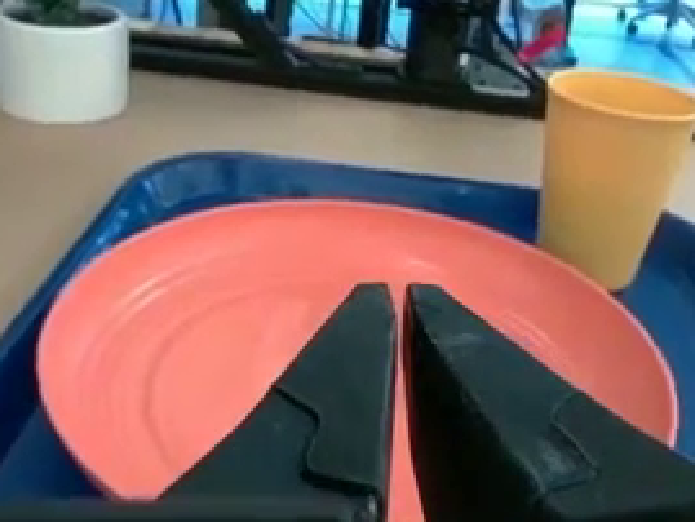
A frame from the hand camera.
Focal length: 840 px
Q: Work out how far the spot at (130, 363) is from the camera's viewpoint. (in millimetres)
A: ~354 millimeters.
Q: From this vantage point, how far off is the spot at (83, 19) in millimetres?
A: ~655 millimeters.
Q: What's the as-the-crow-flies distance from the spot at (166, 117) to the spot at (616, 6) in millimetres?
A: ~3627 millimeters.
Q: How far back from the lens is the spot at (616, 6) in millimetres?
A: ~3844 millimeters.
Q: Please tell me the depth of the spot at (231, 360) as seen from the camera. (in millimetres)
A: ~367 millimeters.
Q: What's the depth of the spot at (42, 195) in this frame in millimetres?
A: ~529 millimeters.
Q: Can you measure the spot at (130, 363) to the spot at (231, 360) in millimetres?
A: ~42 millimeters.
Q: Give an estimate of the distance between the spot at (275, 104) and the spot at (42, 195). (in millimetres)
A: ~258 millimeters.
